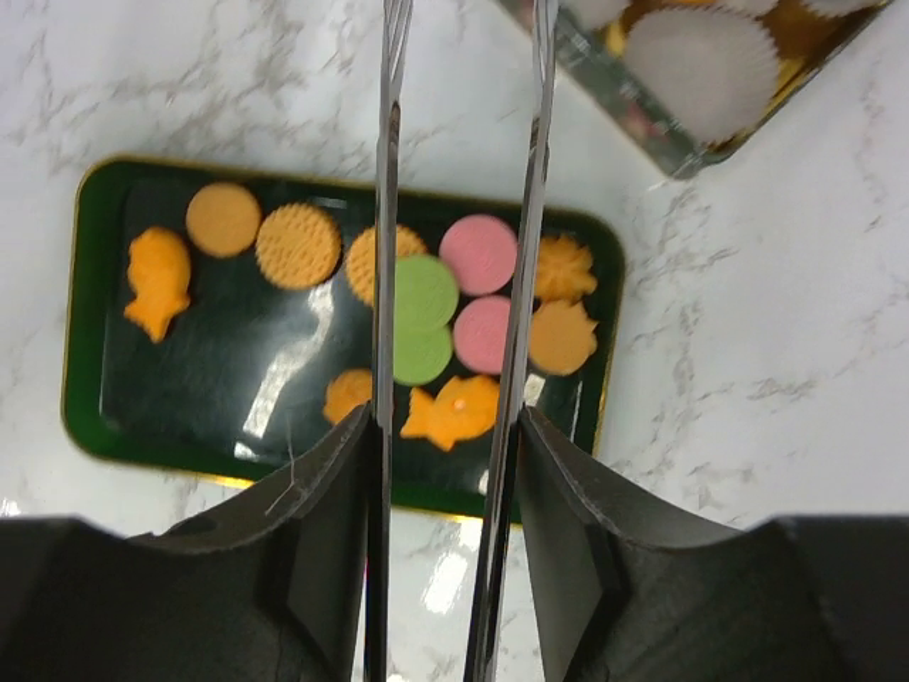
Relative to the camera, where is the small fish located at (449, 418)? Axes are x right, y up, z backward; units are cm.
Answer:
[-0.1, -4.4, -31.9]
